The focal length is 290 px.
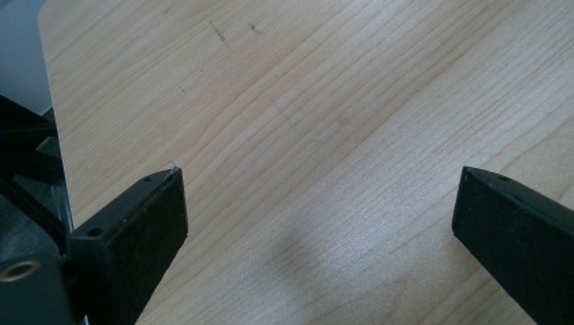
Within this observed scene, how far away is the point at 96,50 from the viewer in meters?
0.266

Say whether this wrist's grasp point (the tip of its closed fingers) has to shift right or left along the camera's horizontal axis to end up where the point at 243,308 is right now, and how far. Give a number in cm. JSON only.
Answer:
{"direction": "left", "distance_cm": 3.0}

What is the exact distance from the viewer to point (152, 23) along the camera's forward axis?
0.818ft

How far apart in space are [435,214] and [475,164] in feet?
0.089

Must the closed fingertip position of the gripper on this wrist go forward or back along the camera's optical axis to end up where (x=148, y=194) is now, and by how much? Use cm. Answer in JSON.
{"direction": "back", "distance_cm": 3.3}

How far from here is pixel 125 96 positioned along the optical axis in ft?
0.735

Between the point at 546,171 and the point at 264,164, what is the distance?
0.395ft

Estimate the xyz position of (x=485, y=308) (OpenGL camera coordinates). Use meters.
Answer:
(0.071, -0.052, -0.104)

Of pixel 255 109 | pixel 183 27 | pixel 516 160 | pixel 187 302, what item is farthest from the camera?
pixel 183 27

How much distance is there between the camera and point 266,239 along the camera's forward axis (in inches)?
5.60

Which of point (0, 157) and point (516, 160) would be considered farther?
point (0, 157)

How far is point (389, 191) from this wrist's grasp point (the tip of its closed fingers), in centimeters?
3.9

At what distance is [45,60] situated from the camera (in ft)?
0.977

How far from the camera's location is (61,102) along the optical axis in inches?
10.07

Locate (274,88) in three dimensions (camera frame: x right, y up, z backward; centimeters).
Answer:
(-0.8, 4.4, -17.4)

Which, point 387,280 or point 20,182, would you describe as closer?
point 387,280

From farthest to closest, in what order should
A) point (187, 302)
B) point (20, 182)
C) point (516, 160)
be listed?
point (20, 182) > point (187, 302) > point (516, 160)

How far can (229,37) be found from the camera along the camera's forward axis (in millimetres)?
206

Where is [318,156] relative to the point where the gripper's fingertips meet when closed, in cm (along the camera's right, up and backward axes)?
(0.6, 1.1, -3.4)

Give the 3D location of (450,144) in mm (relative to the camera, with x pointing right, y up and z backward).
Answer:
(71, 8, -128)

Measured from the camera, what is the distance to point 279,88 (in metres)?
0.172

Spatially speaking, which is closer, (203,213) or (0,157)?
(203,213)

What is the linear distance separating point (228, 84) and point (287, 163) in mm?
73

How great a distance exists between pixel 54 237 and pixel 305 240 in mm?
1340

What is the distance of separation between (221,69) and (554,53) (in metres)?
0.175

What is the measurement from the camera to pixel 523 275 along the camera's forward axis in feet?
0.205

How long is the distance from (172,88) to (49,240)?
1309 mm
